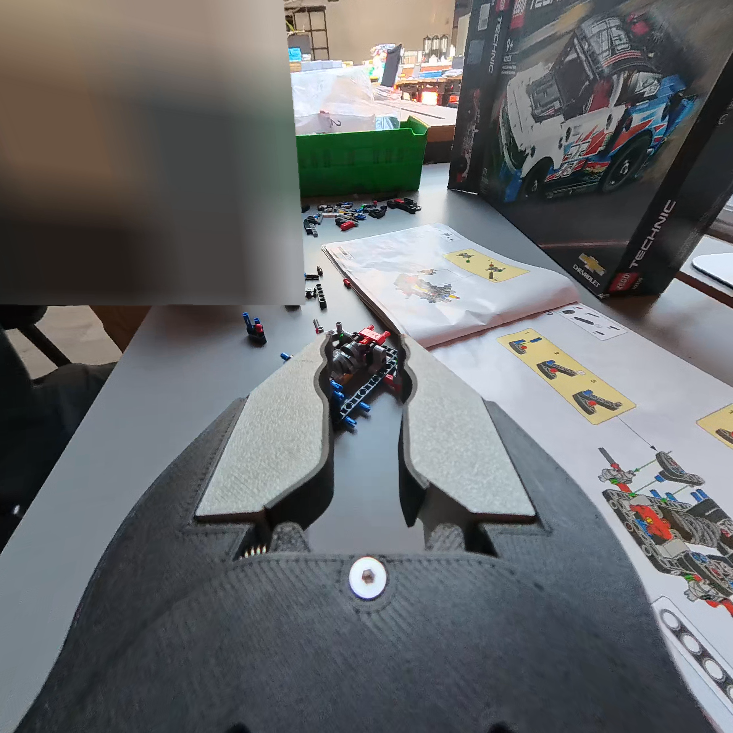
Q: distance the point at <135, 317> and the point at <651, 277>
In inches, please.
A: ~48.8 in
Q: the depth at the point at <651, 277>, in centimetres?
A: ~30.1 cm
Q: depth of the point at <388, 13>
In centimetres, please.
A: ~489.7 cm
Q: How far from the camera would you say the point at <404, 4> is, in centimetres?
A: ~484.4 cm
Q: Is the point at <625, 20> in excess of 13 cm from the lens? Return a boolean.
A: true
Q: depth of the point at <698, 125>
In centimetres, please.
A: ~22.1 cm
